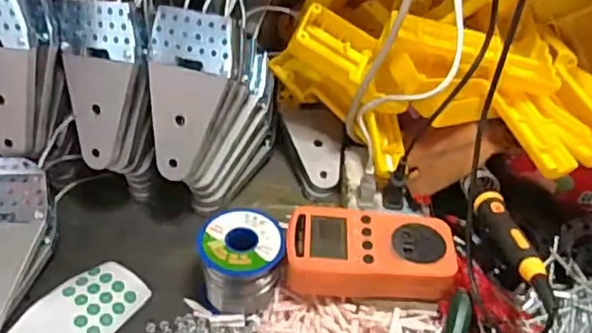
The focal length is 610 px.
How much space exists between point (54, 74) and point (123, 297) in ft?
0.624

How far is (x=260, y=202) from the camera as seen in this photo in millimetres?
585

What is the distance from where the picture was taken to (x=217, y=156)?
0.539 metres

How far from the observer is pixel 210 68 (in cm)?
47.5

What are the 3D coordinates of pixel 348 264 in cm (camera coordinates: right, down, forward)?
(3.9, 7.3, 45.0)

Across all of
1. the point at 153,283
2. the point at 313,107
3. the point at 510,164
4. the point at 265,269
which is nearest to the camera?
the point at 265,269

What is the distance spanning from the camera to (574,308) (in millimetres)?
481

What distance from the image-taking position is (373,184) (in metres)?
0.537

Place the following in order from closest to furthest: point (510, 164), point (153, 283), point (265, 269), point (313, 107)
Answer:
point (265, 269) → point (153, 283) → point (510, 164) → point (313, 107)

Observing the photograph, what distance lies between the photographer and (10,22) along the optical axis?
451 mm

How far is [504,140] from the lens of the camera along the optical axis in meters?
0.538

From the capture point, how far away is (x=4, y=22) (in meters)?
0.452

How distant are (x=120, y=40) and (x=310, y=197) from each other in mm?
231

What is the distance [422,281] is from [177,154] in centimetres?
21.9

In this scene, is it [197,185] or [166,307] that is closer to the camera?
[166,307]

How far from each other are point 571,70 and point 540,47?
0.114ft

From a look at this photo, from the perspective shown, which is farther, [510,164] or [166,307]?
[510,164]

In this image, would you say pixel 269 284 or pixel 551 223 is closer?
pixel 269 284

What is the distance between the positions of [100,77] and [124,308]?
184 millimetres

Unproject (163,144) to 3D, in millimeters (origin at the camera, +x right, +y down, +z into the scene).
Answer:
(-108, -18, 497)

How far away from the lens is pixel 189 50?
0.475m

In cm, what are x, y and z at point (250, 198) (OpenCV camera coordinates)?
(-4.4, 3.1, 59.1)

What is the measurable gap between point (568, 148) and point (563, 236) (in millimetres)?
95
